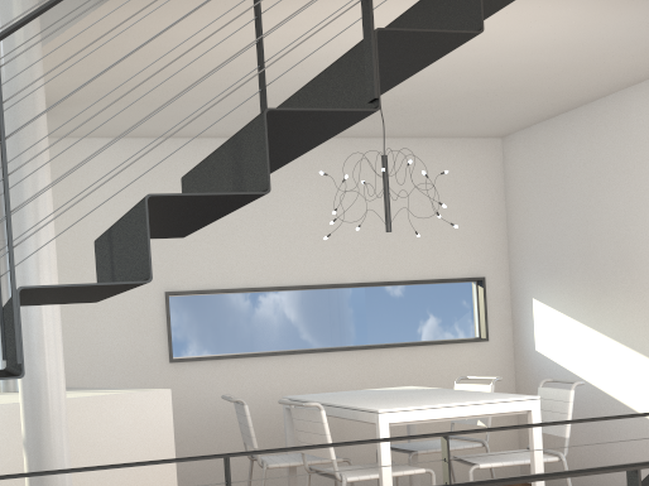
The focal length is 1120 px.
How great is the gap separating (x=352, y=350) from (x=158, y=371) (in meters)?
1.18

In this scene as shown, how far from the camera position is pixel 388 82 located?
287cm

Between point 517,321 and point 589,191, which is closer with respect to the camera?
point 589,191

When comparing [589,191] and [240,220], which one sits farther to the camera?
[240,220]

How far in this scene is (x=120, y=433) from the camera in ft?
14.8

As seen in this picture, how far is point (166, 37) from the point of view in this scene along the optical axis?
441 centimetres

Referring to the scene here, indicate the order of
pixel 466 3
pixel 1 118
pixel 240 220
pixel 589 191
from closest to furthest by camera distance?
pixel 1 118 → pixel 466 3 → pixel 589 191 → pixel 240 220

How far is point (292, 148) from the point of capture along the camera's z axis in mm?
2756

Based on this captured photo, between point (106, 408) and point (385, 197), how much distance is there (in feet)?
5.22

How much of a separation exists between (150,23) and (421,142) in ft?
10.1

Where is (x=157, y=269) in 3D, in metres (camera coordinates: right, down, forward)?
(-0.95, 0.16, 6.46)

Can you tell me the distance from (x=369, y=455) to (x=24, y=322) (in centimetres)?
349

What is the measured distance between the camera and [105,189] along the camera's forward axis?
6416 mm

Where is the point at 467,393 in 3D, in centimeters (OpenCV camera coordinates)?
(64, 67, 493)

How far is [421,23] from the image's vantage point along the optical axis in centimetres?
275

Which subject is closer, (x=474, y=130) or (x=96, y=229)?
(x=96, y=229)

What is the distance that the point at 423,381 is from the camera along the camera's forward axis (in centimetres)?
689

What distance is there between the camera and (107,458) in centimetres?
446

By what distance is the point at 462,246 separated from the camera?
7048 mm

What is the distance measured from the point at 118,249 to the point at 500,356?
479 centimetres

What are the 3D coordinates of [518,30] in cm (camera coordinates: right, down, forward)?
(78, -84, 458)

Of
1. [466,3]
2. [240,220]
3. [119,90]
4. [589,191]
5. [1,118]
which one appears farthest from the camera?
[240,220]

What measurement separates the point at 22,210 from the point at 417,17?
5.09 ft
